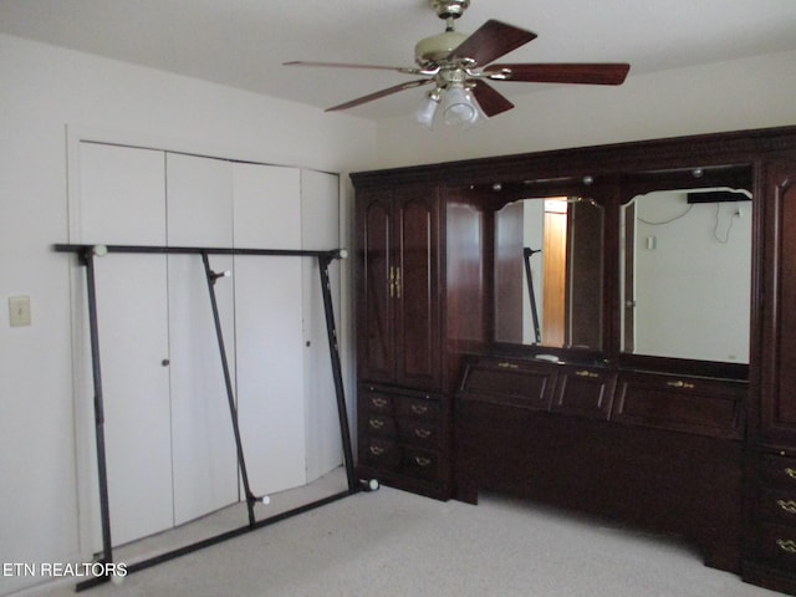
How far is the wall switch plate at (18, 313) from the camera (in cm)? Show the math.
Endpoints: (19, 296), (19, 327)
Physical span ≈ 13.6 cm
Apparent span = 327 - 296 = 31 px
Focal length ≈ 610 px
Depth = focal length · physical span / apparent span = 610 · 13.6 / 31 = 267.6 cm
